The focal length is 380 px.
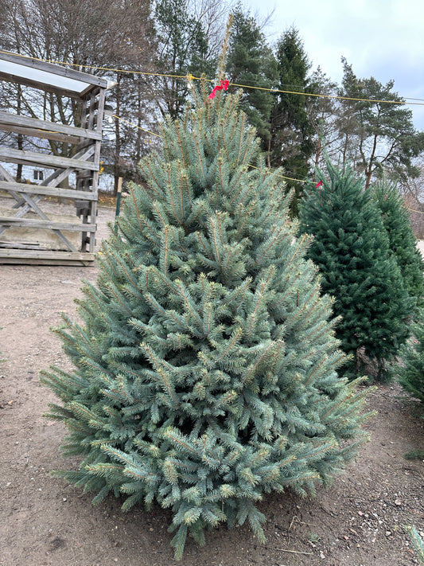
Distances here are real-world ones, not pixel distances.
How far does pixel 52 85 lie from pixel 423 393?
345 inches

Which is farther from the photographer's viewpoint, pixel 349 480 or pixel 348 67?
pixel 348 67

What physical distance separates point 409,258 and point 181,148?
15.0ft

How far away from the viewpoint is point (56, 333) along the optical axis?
2275 mm

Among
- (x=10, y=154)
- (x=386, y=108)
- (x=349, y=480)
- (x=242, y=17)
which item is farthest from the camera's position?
(x=386, y=108)

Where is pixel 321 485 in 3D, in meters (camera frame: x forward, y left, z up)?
(2.60, -0.75, -1.39)

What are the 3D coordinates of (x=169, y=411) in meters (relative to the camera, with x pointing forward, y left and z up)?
(1.90, 0.22, -0.64)

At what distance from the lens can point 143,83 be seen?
2017 centimetres

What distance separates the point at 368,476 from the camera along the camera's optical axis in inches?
112

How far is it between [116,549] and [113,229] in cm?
181

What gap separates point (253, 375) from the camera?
1.84 metres

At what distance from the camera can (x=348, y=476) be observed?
282 cm

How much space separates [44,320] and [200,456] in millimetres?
4467

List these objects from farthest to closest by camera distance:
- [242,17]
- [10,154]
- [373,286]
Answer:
[242,17] > [10,154] > [373,286]

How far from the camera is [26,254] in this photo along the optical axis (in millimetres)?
8148

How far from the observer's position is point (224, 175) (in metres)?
2.04

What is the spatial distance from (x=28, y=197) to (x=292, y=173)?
22.0 meters

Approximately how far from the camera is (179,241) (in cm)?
203

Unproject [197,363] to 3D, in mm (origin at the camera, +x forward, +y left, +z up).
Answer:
(1875, 71, -398)

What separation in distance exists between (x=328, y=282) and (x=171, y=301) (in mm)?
2812

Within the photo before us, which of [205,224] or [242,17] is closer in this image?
[205,224]

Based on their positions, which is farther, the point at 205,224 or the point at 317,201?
the point at 317,201

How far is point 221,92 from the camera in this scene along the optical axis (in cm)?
234
